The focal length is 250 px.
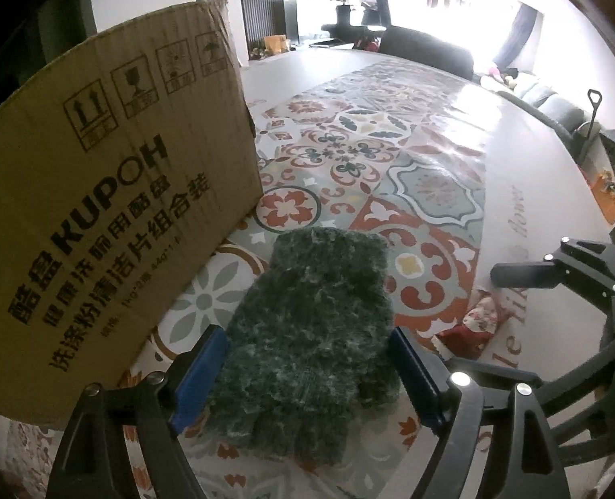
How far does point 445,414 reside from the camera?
55mm

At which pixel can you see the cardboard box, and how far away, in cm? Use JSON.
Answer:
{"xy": [110, 216], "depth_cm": 7.9}

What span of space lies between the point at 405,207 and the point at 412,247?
0.040m

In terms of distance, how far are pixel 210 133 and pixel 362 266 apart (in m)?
0.106

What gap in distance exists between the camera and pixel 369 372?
3.93 inches

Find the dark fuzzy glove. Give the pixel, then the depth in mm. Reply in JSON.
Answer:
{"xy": [311, 332], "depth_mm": 109}

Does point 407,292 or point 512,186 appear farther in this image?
point 512,186

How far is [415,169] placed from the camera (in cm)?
21.6

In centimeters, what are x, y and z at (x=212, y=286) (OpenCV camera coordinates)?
(-6.2, 2.3, 15.2)

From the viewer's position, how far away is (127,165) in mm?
78

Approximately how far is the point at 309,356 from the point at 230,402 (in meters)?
0.042

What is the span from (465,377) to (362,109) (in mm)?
333

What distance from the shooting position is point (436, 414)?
5.7 cm

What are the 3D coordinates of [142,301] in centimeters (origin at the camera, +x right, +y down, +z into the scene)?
(-9.2, 2.8, 11.4)

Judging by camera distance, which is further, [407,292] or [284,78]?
[284,78]

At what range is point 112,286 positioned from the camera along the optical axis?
0.091 meters

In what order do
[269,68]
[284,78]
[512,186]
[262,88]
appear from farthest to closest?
1. [269,68]
2. [284,78]
3. [262,88]
4. [512,186]

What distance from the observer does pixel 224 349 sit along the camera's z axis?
102 millimetres

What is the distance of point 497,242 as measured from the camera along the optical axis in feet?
0.539
